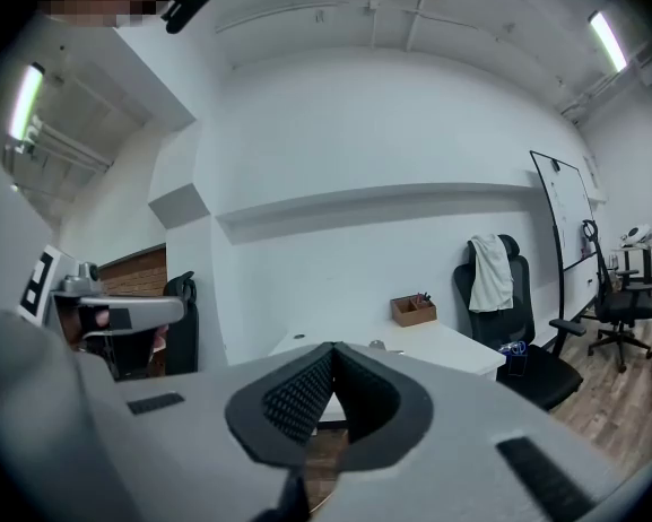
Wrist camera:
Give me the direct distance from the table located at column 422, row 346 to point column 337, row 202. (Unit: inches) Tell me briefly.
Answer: Roughly 34.7 inches in a straight line.
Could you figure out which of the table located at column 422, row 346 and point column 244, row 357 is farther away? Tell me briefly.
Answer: The more distant is point column 244, row 357.
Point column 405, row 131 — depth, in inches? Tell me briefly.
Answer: The depth is 33.7 inches.
